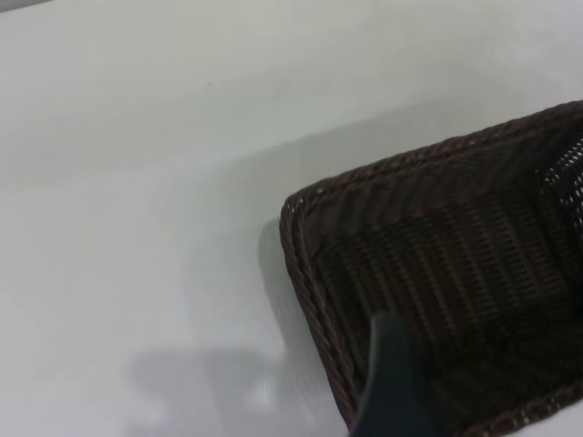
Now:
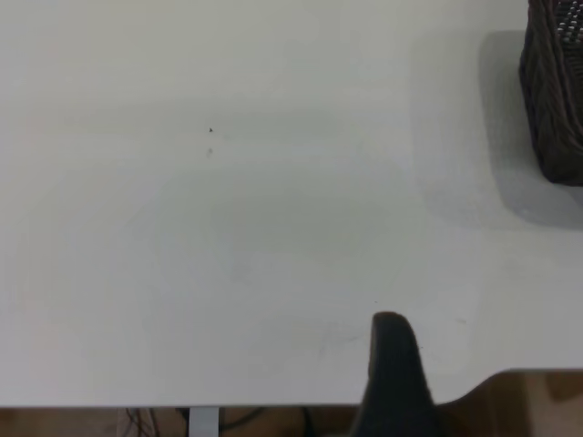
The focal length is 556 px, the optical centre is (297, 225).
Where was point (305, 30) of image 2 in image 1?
[51, 295]
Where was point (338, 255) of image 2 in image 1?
out of view
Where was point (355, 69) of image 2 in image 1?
[126, 328]
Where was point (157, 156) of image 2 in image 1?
out of view
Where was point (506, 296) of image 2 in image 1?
out of view
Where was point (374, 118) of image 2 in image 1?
[164, 386]
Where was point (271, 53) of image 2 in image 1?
[16, 342]
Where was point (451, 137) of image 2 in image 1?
[253, 378]
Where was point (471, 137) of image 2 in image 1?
[274, 371]
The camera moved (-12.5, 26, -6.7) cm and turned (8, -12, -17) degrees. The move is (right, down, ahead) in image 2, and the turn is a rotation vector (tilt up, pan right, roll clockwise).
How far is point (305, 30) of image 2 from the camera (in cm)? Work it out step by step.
Same point in image 1: (51, 295)
Lens distortion: small
Without the rotation = (51, 295) rotated by (-8, 12, 17) degrees = (156, 312)
Shift in y = 312 - 30 = 282 px
Pixels from centre = 312 - 225 = 87 px
Depth = (focal length * move down - pixels from centre * move ahead) / shift = (556 * 26 - 87 * (-6.7)) / 282 = (14456 - (-582.9)) / 282 = 15038.9 / 282 = 53.3 cm
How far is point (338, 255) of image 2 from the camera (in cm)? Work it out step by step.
Same point in image 1: out of view, so can't triangulate
Estimated depth: about 45.1 cm
